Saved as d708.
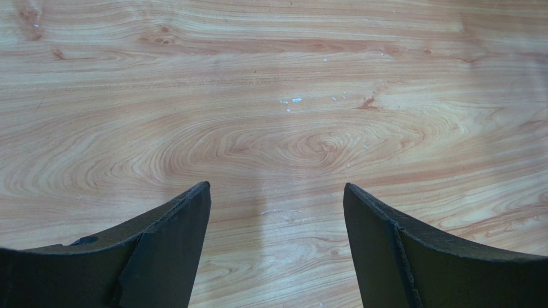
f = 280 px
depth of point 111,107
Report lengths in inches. around 8.1 in
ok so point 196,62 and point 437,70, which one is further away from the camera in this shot point 437,70
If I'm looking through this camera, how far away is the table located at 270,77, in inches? around 9.8 in
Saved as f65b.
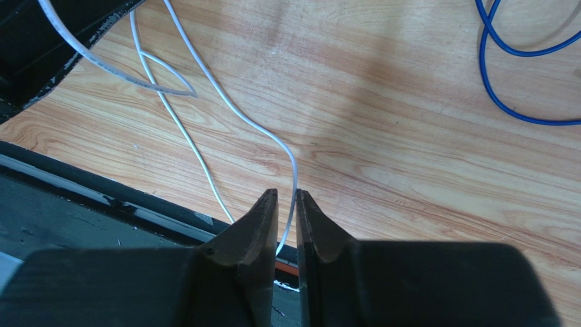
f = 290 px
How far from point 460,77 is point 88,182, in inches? around 10.4 in
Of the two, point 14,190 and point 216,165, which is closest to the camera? point 216,165
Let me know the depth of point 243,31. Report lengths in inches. around 5.4 in
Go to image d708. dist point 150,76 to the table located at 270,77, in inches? around 3.9 in
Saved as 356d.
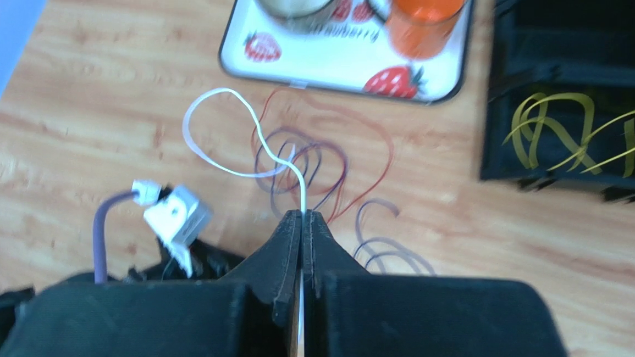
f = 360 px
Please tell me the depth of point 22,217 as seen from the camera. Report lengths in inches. around 20.7 in
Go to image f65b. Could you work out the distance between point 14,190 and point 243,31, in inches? around 10.4 in
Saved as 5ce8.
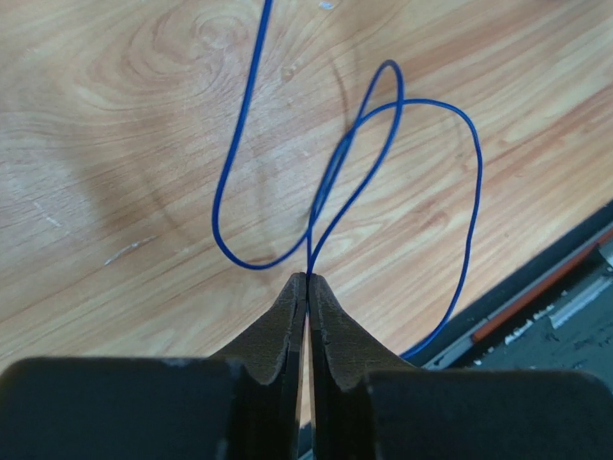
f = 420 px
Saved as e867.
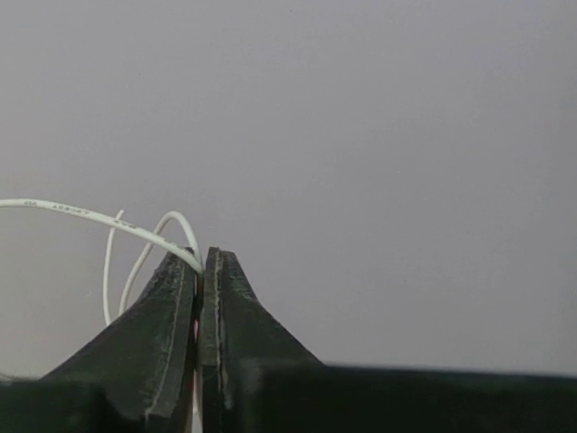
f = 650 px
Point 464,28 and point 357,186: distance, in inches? around 3.5 in
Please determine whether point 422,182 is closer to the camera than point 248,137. no
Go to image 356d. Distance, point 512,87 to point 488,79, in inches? around 2.8 in
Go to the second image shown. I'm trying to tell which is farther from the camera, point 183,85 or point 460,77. point 183,85
